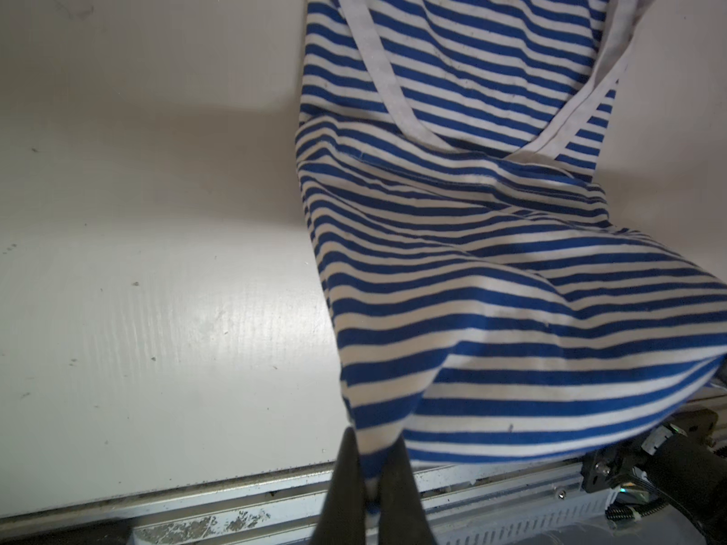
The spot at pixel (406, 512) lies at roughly 62 millimetres from the camera.
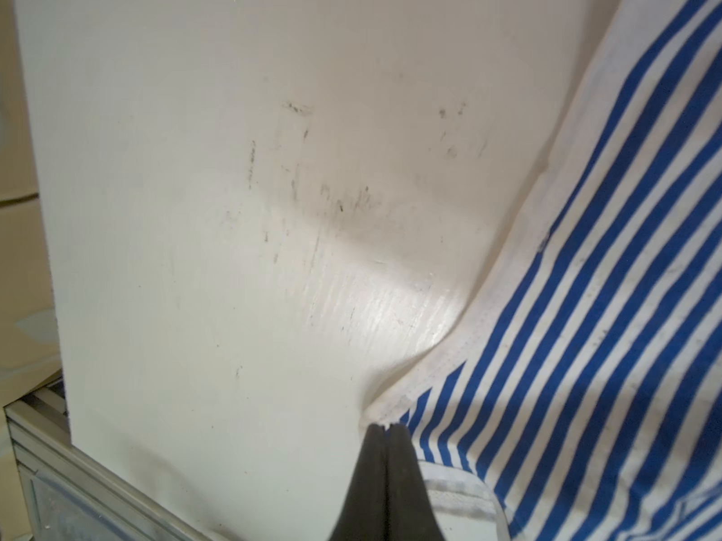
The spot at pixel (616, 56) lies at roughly 88 millimetres from the camera.
